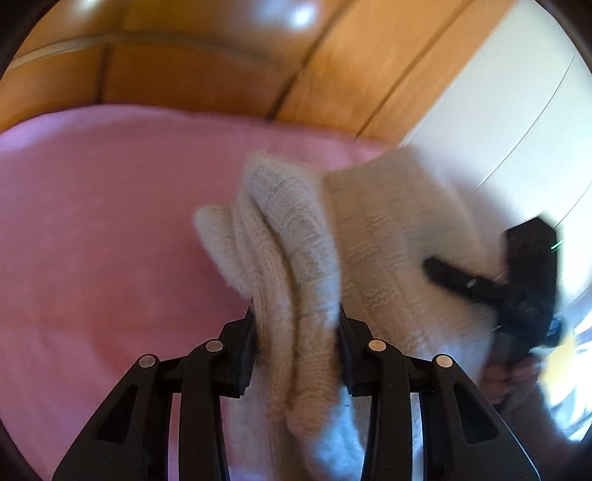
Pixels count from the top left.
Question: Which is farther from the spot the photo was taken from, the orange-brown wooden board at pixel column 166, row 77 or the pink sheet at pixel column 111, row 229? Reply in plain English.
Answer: Looks like the orange-brown wooden board.

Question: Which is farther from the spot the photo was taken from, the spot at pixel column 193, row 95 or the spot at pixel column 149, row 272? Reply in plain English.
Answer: Looks like the spot at pixel column 193, row 95.

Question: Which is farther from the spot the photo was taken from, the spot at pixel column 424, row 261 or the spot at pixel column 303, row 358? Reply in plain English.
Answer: Looks like the spot at pixel column 424, row 261.

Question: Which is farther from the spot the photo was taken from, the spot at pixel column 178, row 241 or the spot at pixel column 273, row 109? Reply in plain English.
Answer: Looks like the spot at pixel column 273, row 109.

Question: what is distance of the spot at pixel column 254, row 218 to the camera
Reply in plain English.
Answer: 122mm from the camera.

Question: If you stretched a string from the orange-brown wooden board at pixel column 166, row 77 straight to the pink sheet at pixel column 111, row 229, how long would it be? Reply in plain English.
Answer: 289mm or so.

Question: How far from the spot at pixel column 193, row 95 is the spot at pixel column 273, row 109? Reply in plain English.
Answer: Roughly 196mm in a straight line.

